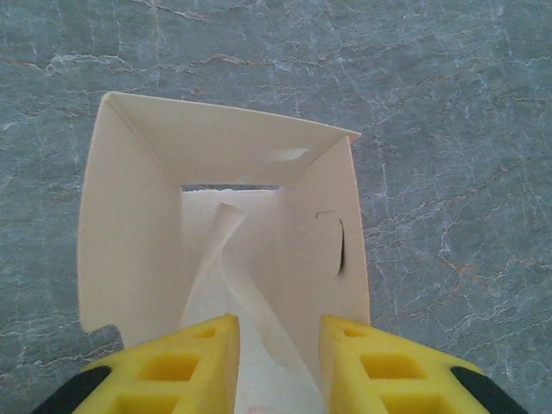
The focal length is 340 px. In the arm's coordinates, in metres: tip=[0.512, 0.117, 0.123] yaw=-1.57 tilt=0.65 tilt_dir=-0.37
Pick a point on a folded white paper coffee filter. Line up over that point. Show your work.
Folded white paper coffee filter: pixel (226, 251)
Where the gripper would land: (233, 291)
Error right in the picture ~ -0.004 m
Error up in the picture ~ 0.022 m
Picture right, in the arm's axes = (cos(yaw), sin(yaw)) = (cos(-1.57), sin(-1.57)) = (0.001, -1.000)
Picture up, in the arm's axes = (-sin(yaw), cos(yaw)) = (1.000, 0.001)
Move = error right * picture right + error up * picture up = -0.004 * (0.001, -1.000) + 0.022 * (1.000, 0.001) = (0.022, 0.004) m
Goal = tip + move = (0.512, 0.117) + (0.022, 0.004) = (0.534, 0.121) m
Length of the move = sqrt(0.022**2 + 0.004**2) = 0.022 m
Lined up before the move (within 0.02 m)? 0.022 >= 0.02, so no
